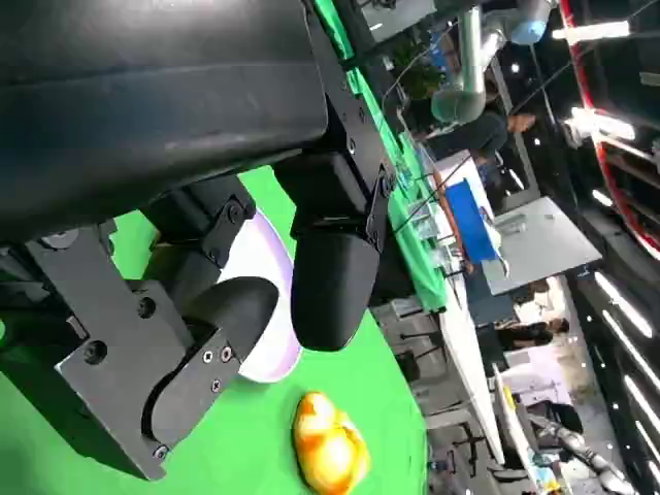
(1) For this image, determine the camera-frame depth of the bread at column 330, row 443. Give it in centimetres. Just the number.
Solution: 38.4
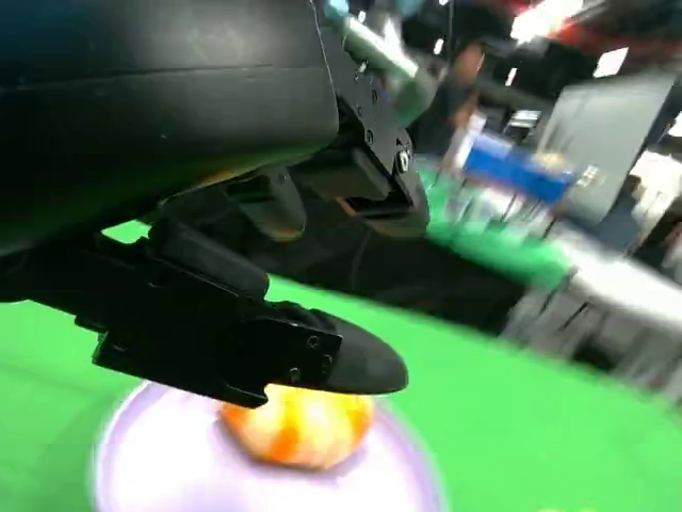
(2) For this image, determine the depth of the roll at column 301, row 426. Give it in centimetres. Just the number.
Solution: 24.8
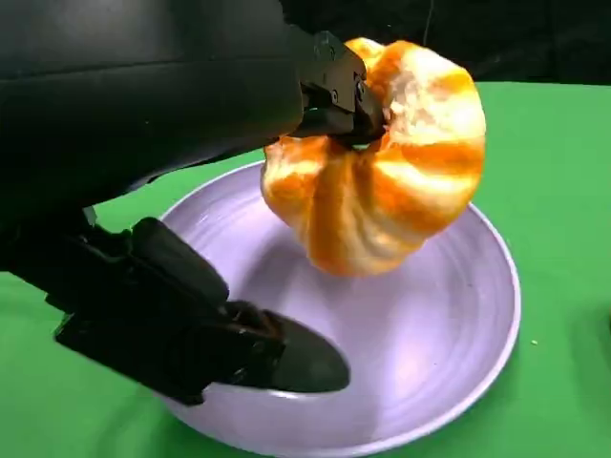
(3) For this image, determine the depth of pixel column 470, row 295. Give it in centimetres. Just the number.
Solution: 19.3
